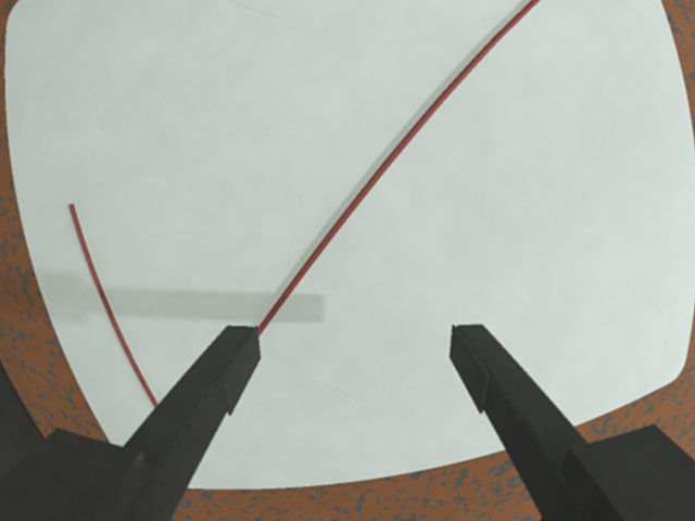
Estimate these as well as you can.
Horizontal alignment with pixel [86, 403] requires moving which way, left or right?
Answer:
left
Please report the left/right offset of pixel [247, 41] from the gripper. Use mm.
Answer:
left: 48 mm
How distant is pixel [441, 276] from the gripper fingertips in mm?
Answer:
57 mm
